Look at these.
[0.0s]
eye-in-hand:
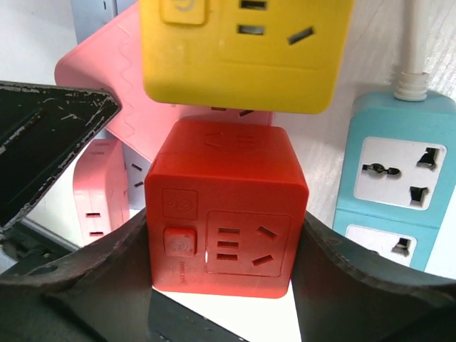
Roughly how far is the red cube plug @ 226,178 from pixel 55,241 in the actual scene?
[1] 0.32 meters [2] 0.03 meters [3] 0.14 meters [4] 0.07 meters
[1] 0.32 meters
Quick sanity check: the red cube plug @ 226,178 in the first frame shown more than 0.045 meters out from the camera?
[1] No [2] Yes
[2] Yes
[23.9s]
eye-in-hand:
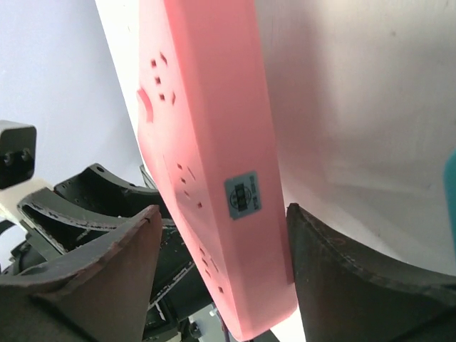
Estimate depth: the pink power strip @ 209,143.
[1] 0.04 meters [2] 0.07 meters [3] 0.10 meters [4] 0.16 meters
[3] 0.10 meters
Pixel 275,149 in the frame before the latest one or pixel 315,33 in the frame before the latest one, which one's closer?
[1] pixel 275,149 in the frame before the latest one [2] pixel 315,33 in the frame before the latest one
[2] pixel 315,33 in the frame before the latest one
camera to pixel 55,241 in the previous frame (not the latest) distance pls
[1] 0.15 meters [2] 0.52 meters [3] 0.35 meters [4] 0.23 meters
[3] 0.35 meters
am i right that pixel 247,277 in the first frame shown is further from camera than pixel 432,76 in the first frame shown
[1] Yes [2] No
[2] No
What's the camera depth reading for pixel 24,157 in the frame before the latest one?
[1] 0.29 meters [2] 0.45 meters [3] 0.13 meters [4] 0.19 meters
[3] 0.13 meters
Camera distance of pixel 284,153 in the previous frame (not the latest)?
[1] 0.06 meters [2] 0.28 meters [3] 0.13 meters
[3] 0.13 meters
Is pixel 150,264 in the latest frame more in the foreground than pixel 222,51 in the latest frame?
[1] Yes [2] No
[2] No
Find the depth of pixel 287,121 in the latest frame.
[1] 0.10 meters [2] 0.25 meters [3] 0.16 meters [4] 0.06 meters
[3] 0.16 meters
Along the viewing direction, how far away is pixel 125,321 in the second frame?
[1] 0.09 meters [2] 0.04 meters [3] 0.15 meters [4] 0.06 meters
[1] 0.09 meters
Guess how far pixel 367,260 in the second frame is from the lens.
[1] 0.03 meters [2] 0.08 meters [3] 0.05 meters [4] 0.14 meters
[2] 0.08 meters
